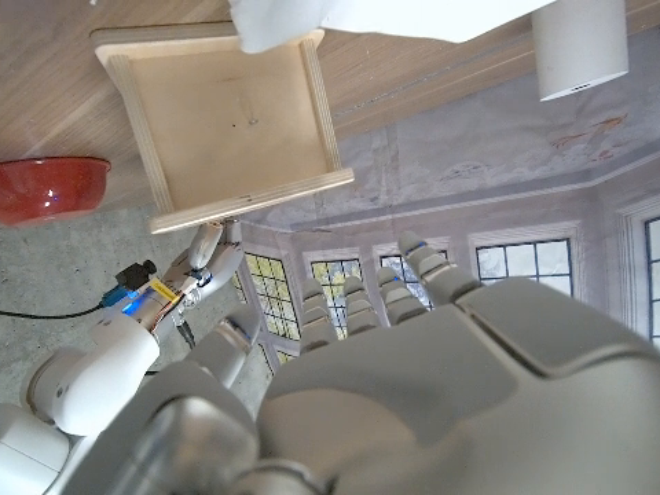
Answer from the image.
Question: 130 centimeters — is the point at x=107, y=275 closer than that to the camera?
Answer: Yes.

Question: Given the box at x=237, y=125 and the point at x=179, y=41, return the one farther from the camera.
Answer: The box at x=237, y=125.

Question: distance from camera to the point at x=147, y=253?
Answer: 102.6 centimeters.

